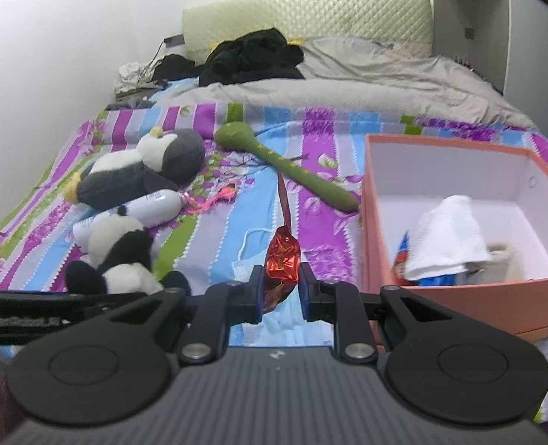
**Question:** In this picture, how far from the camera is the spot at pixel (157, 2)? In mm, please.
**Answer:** 1519 mm.

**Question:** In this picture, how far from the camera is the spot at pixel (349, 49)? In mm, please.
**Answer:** 969 mm.

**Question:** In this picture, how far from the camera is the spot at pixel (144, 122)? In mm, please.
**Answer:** 779 mm.

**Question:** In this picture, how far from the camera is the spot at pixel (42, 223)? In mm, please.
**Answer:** 521 mm.

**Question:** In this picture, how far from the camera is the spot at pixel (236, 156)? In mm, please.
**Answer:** 623 mm.

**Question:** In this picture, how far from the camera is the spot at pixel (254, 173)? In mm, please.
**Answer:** 583 mm.

